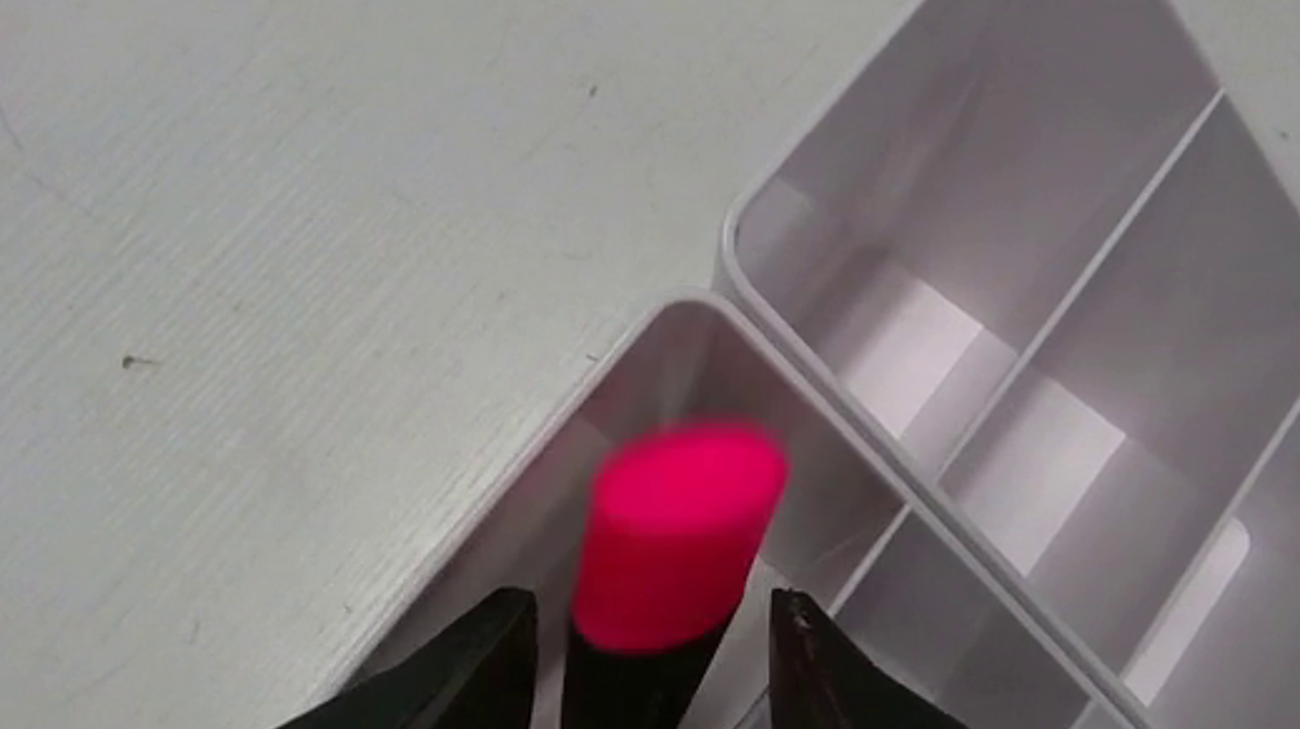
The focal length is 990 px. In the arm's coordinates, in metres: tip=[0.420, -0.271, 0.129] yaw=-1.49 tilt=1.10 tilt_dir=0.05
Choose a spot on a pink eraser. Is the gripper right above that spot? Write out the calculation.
Pink eraser: at (685, 499)
Spot straight below the gripper: (640, 658)
Gap right in the picture ~ 0.005 m
Gap up in the picture ~ 0.014 m
Picture right, in the arm's axes = (cos(yaw), sin(yaw)) = (cos(-1.49), sin(-1.49)) = (0.081, -0.997)
Picture up, in the arm's axes = (-sin(yaw), cos(yaw)) = (0.997, 0.081)
Move = gap right * picture right + gap up * picture up = 0.005 * (0.081, -0.997) + 0.014 * (0.997, 0.081) = (0.014, -0.004) m
Target = tip + move = (0.420, -0.271) + (0.014, -0.004) = (0.434, -0.275) m
Distance to move = sqrt(0.014**2 + (-0.004)**2) = 0.015 m
Lined up (within 0.02 m)? 0.015 < 0.02, so yes
